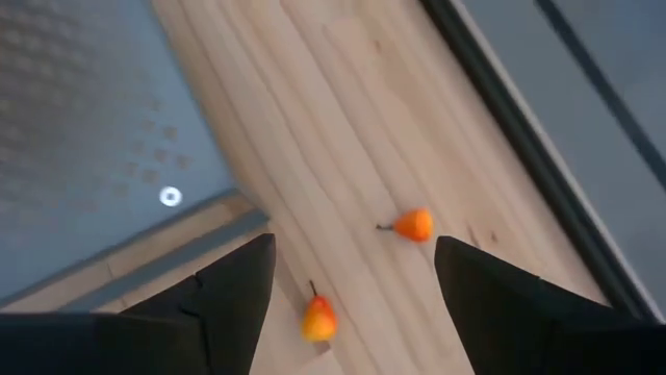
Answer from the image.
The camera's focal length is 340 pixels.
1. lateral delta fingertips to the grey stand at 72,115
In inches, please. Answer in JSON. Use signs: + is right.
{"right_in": -5.4}
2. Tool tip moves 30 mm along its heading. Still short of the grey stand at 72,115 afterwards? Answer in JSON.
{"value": true}
